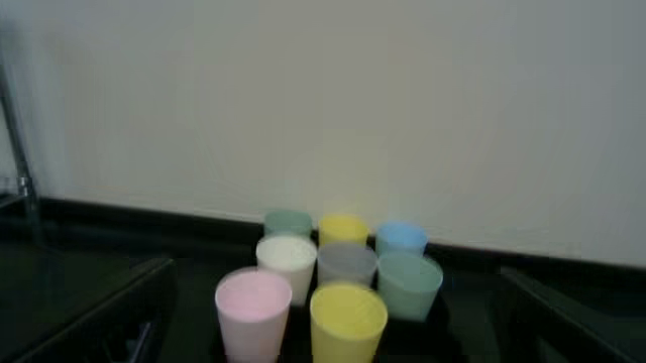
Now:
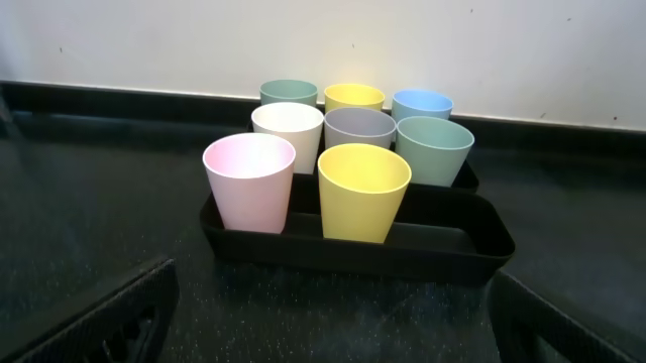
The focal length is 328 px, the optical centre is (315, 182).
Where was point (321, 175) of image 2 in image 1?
[312, 318]
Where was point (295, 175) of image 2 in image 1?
[290, 311]
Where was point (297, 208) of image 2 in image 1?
[290, 337]
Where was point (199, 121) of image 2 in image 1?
[206, 238]
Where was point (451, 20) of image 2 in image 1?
[422, 170]
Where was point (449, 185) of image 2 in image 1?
[424, 318]
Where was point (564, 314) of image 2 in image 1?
on the gripper
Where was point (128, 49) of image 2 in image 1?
[154, 178]
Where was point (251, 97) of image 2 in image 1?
[251, 220]
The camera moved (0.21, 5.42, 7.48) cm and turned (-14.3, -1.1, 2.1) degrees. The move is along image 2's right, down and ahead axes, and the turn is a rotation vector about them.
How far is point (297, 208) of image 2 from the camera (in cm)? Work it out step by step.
Same point in image 1: (290, 337)
Lens distortion: small
Corrected for the turn = (290, 337) rotated by (14.3, 1.1, -2.1) degrees = (302, 246)
Disparity in y = 246 - 208 = 38 px
Pixels from centre = 246 - 182 = 64 px
Depth = (focal length * move down - pixels from centre * move ahead) / disparity = (328 * 5.42 - 64 * 7.48) / 38 = (1777.76 - 478.72) / 38 = 1299.04 / 38 = 34.2 cm
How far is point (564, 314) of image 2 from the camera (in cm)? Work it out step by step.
Same point in image 1: it moves with the camera, so can't triangulate
Depth by eye: about 6.8 cm
